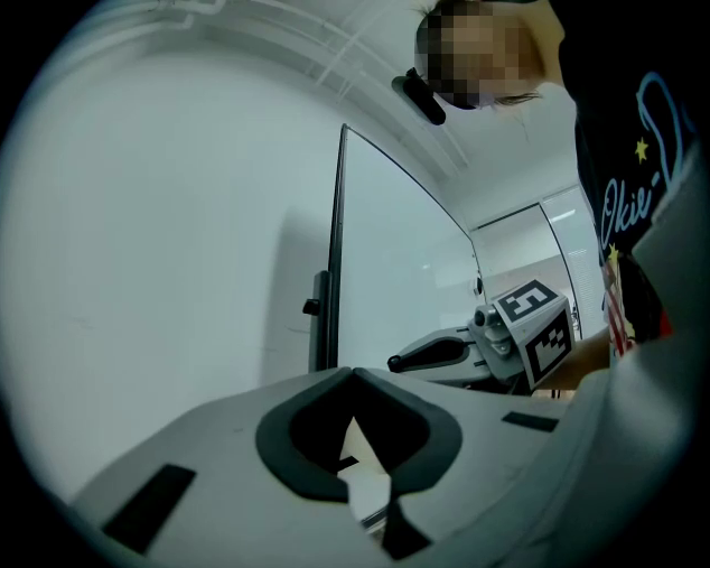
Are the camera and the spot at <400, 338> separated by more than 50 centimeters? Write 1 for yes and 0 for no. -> 0
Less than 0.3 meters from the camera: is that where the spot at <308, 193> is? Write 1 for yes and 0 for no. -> 0
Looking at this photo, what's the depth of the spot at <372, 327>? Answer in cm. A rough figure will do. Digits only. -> 31
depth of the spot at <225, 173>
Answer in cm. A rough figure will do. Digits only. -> 46
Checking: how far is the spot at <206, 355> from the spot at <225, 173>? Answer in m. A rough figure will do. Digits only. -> 0.60
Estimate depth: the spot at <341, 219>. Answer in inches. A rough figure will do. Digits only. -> 13
